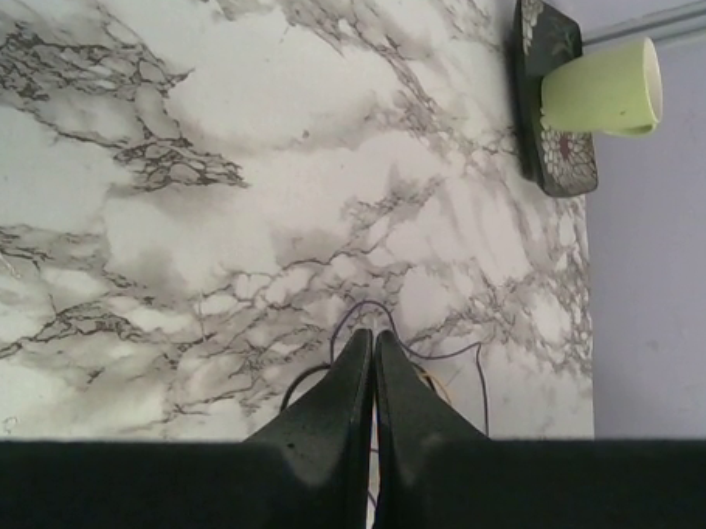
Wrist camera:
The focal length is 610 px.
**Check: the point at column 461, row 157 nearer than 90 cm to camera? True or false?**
True

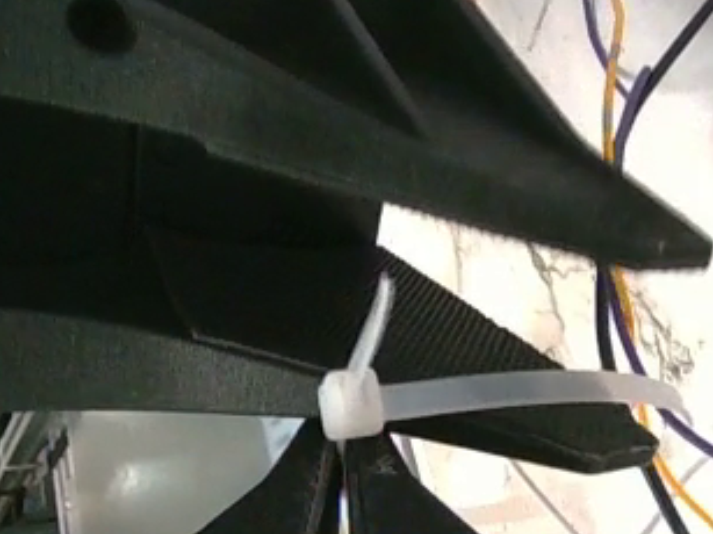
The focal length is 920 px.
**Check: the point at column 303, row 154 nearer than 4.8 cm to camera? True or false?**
False

